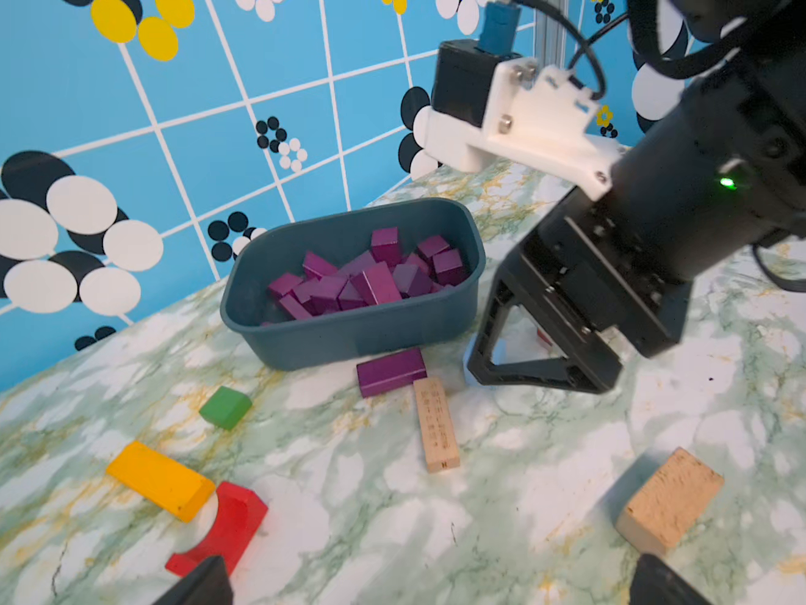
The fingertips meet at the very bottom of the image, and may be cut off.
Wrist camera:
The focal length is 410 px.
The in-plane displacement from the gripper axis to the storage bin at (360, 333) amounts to 5.3 centimetres left and 6.8 centimetres down.
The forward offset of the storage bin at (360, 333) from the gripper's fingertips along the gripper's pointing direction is 26.5 centimetres.
